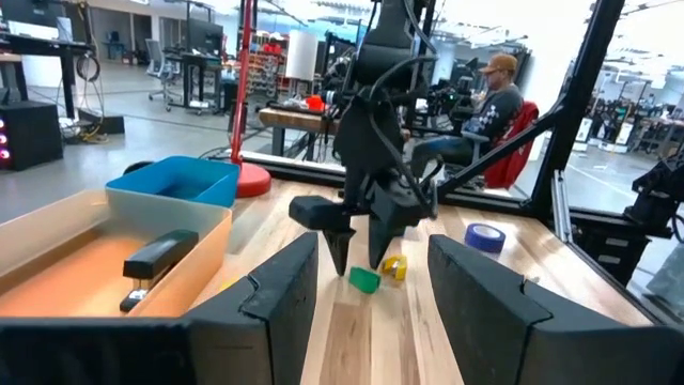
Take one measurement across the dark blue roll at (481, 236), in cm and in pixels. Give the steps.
Actual size ≈ 6.2 cm
Edges: (466, 231), (503, 244)
Apparent size = √((503 − 466)² + (244 − 231)²) = 39 px
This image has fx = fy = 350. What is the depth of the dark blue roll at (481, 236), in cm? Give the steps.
Distance = focal length × actual size ÷ apparent size = 350 × 6.2 ÷ 39 = 55.6 cm
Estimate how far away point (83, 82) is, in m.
3.725
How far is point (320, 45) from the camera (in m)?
2.192
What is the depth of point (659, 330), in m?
0.038
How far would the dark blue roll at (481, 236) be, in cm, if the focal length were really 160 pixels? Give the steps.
Distance = focal length × actual size ÷ apparent size = 160 × 6.2 ÷ 39 = 25.4 cm
